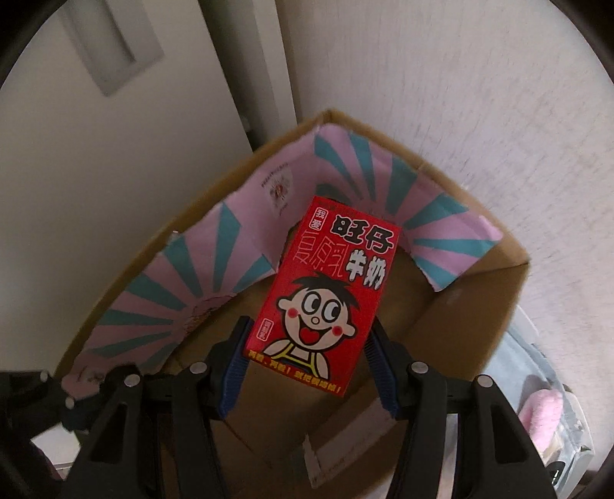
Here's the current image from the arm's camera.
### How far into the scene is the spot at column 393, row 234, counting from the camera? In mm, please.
The depth is 89 mm.

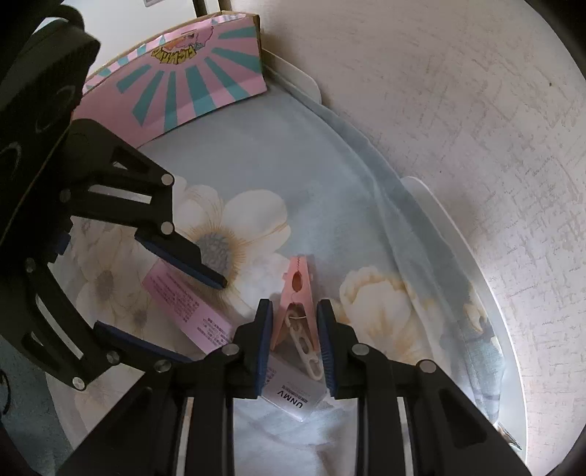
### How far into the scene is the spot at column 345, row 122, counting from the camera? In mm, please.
The depth is 161 mm.

